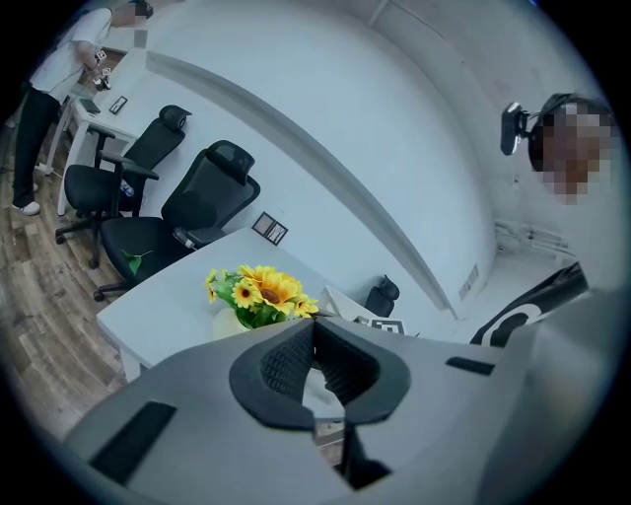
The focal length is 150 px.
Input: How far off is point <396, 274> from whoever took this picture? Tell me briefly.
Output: 1.41 m or so.
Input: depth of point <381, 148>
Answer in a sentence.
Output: Point <381, 148> sits about 0.91 m away.
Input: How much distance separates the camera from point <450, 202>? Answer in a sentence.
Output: That's 1.19 m.
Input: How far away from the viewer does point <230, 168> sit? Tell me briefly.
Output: Roughly 0.76 m.
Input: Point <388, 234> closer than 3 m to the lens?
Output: Yep.
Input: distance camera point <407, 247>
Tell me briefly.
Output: 1.31 m from the camera.
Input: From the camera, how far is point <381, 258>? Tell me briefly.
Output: Maybe 1.31 m.
